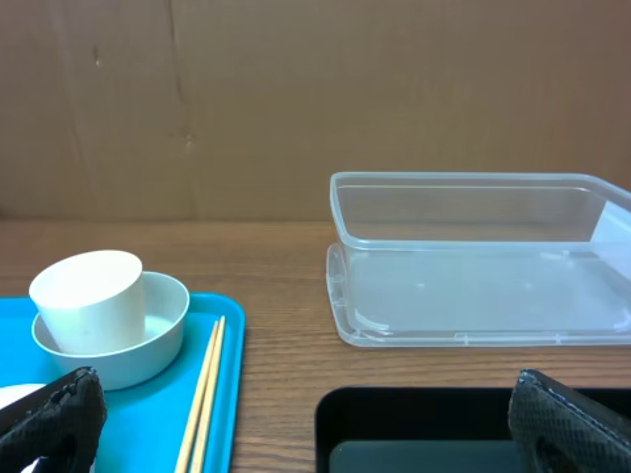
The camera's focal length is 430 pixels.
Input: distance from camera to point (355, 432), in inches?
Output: 11.4 in.
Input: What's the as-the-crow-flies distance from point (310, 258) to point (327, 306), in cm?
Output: 10.7 cm.
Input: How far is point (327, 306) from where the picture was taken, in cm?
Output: 44.2 cm.
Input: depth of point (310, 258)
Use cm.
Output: 53.7 cm.
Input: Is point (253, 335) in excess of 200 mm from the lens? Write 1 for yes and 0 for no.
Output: 1
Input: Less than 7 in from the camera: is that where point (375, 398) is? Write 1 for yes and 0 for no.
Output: 0
